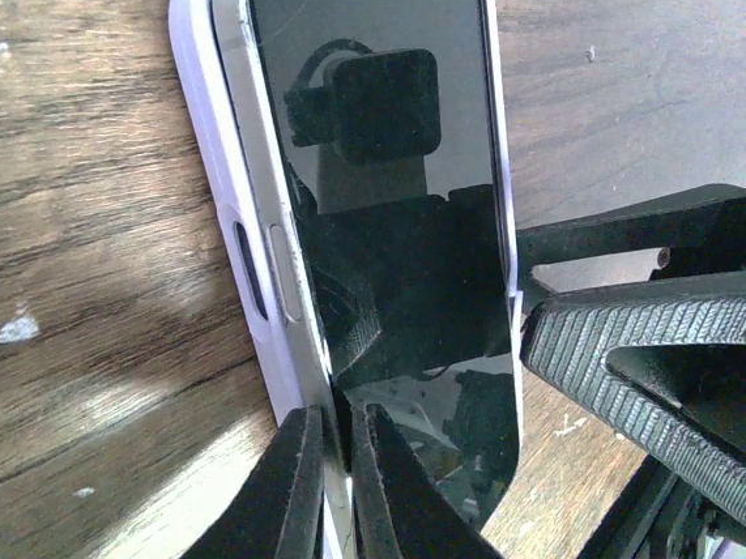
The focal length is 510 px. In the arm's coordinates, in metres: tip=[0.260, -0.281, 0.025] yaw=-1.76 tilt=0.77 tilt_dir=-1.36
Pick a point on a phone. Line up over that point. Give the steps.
Phone: pixel (337, 55)
Where the gripper would land: (336, 436)
Error right in the image ≈ 0.000 m
Error up in the image ≈ 0.067 m
Image right, in the arm's axes = (cos(yaw), sin(yaw)) = (cos(-1.76), sin(-1.76)) = (-0.188, -0.982)
Image up, in the arm's axes = (-sin(yaw), cos(yaw)) = (0.982, -0.188)
Move = error right · image right + error up · image up = 0.000 · (-0.188, -0.982) + 0.067 · (0.982, -0.188) = (0.066, -0.013) m
Goal = tip + move = (0.260, -0.281) + (0.066, -0.013) = (0.326, -0.294) m
Length of the move = √(0.066² + (-0.013)²) = 0.067 m
Lined up to begin with (within 0.02 m)? 0.067 ≥ 0.02, so no
